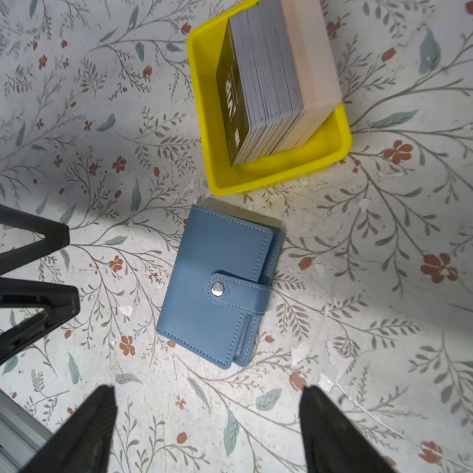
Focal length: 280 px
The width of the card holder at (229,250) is 8.0 centimeters.
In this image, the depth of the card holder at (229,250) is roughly 22.0 centimeters.
